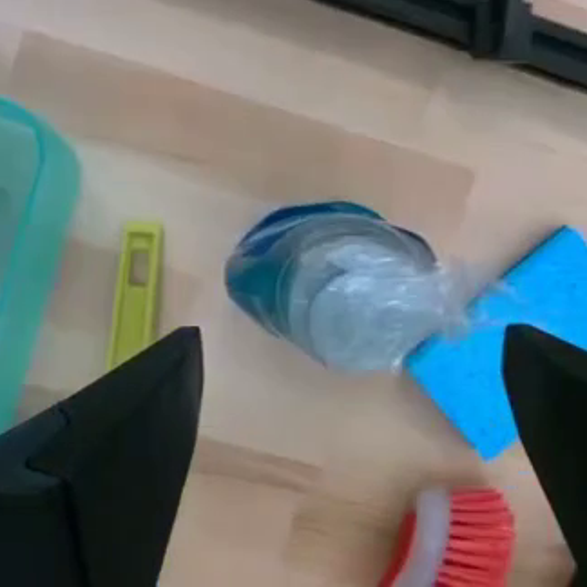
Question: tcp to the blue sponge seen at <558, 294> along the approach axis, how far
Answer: 16.1 centimetres along the approach axis.

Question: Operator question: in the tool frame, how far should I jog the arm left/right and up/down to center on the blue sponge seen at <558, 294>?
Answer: The alignment correction needed for the blue sponge seen at <558, 294> in the end effector's frame is 10.6 centimetres right and 5.9 centimetres down.

